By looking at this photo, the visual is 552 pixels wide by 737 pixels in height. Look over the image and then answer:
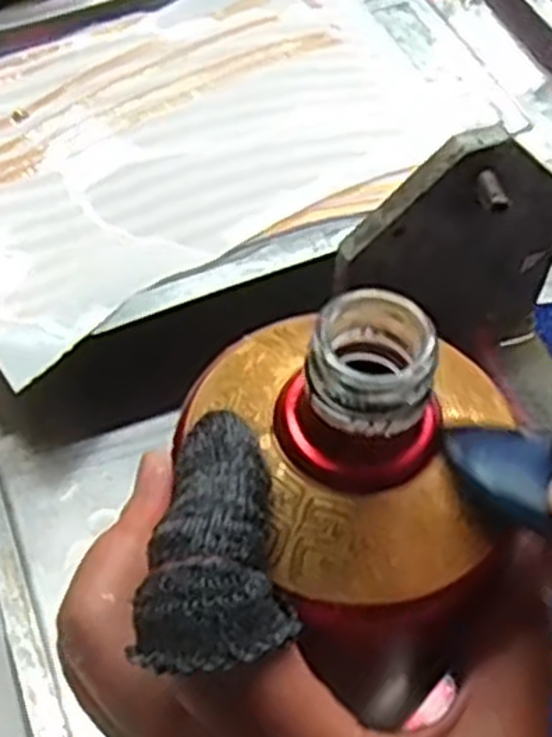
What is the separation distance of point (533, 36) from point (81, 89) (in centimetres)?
22.4

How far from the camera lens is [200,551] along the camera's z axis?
6.84 inches

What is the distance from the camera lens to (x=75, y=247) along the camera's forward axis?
1.289 ft

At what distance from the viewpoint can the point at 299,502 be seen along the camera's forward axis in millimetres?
193

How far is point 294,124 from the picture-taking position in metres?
0.456

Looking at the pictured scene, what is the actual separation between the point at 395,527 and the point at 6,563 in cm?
20.4

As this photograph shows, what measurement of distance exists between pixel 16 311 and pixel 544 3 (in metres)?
0.307

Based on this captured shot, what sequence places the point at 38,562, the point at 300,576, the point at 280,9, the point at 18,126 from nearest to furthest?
the point at 300,576 < the point at 38,562 < the point at 18,126 < the point at 280,9

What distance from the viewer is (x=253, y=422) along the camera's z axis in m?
0.204

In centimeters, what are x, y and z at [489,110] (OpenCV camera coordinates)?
(10.3, -12.4, 46.6)

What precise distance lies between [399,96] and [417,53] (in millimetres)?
37

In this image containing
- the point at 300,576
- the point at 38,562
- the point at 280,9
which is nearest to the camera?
the point at 300,576

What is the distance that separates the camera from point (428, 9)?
509 mm

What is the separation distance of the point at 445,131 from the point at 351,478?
0.299 m

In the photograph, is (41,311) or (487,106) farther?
(487,106)

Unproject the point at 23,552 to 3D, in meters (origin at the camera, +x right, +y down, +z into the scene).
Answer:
(-0.097, 0.070, 0.356)

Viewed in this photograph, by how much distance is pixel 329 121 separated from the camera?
0.457 meters

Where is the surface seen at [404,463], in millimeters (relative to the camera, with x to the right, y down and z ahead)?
(27, 20, 196)

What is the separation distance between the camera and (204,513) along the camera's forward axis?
17.9 cm

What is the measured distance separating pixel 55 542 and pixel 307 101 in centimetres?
24.1

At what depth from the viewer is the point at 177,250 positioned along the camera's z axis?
0.396 meters

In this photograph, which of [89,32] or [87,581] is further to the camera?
[89,32]

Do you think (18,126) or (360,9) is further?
(360,9)
